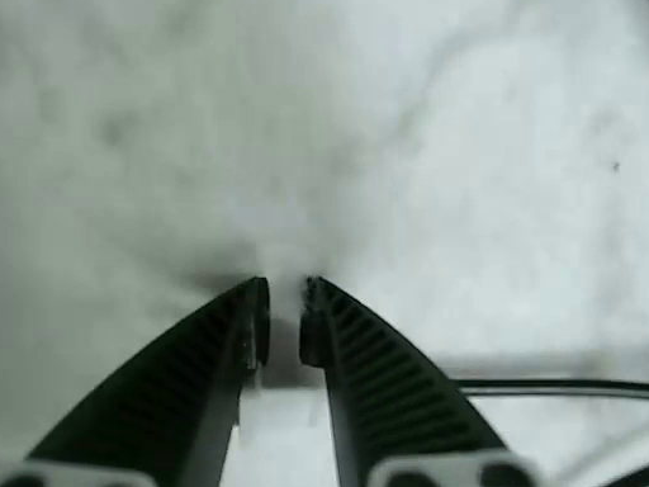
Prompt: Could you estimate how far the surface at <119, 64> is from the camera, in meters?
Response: 0.106 meters

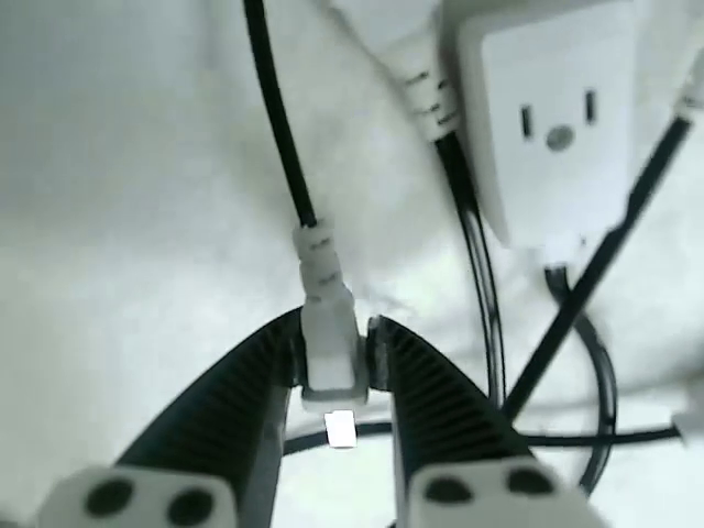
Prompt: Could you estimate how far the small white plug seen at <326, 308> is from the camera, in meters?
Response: 0.116 meters

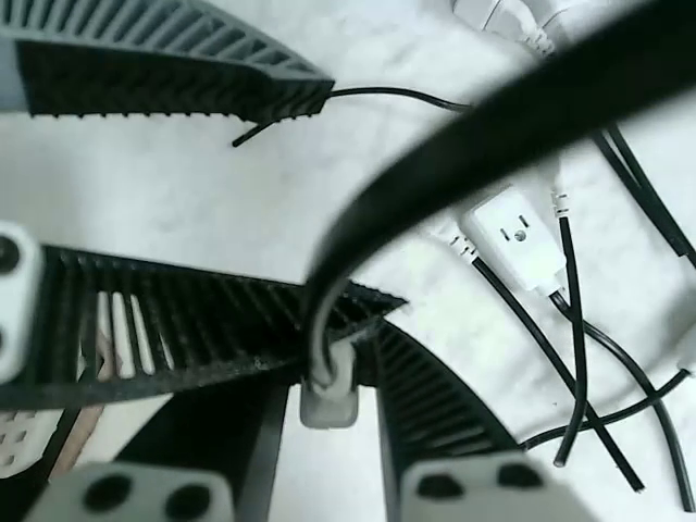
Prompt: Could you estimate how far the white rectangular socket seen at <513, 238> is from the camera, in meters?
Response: 0.238 meters

